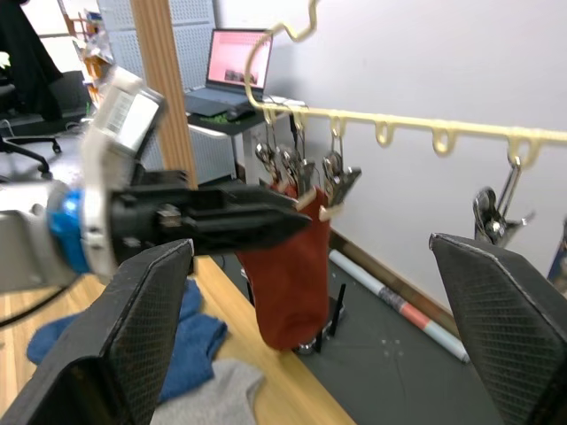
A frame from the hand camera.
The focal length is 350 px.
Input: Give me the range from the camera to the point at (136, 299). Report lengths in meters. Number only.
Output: 0.069
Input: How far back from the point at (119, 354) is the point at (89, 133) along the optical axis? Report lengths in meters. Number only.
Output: 0.106
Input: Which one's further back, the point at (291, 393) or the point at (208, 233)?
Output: point at (291, 393)
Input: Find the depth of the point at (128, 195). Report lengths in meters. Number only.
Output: 0.187
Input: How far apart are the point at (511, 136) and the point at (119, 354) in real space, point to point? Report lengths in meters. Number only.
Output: 0.191
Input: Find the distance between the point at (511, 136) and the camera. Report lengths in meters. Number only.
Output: 0.172
